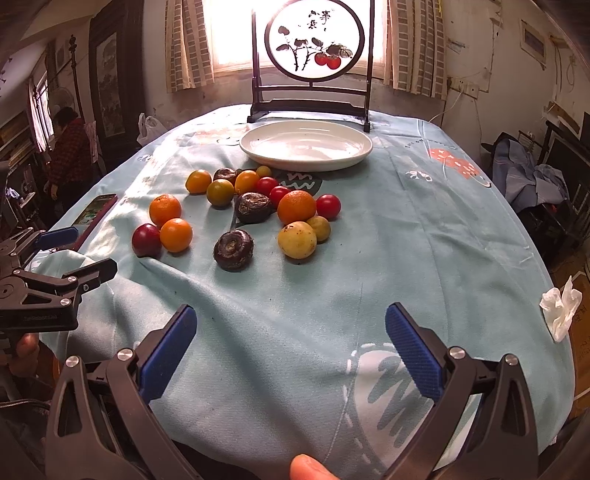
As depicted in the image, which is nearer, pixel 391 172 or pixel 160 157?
pixel 391 172

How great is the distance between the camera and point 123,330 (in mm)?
147

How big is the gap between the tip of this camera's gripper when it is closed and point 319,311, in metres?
0.06

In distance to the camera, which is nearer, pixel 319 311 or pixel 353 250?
pixel 319 311

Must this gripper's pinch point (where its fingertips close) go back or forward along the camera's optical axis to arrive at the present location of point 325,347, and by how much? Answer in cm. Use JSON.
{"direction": "forward", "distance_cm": 2.5}

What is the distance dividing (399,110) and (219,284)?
51.53 inches

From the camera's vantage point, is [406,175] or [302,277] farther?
[406,175]

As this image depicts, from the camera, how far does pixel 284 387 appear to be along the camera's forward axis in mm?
125

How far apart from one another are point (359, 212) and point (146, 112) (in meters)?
1.90

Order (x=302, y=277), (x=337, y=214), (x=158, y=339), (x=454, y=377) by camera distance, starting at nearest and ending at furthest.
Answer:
(x=454, y=377) < (x=158, y=339) < (x=302, y=277) < (x=337, y=214)

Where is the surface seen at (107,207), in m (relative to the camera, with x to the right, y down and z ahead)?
(-0.348, -0.063, 0.319)

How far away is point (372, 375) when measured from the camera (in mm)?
133

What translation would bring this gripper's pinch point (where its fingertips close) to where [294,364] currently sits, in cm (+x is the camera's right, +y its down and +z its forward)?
(0.1, 4.5, 0.5)

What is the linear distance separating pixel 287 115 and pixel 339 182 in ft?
1.50

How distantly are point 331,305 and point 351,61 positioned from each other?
63.1 cm

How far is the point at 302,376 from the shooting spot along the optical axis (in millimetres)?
130

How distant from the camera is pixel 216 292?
0.17 meters

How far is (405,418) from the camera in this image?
0.349 feet

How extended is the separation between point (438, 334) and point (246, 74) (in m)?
1.48

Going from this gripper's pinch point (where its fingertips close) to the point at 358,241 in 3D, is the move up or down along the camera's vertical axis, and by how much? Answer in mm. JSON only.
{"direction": "up", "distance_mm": 36}

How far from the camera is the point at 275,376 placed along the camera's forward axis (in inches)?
5.07

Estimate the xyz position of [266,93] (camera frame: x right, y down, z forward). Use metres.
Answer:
(-0.151, -0.874, 1.139)

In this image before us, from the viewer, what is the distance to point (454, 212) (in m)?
0.27

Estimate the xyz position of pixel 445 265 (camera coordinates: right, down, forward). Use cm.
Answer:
(17.1, 2.8, 21.0)

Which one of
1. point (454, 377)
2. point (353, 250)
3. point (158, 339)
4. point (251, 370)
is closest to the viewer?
point (454, 377)

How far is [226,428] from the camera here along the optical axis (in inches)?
4.26

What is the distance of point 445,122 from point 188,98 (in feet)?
5.39
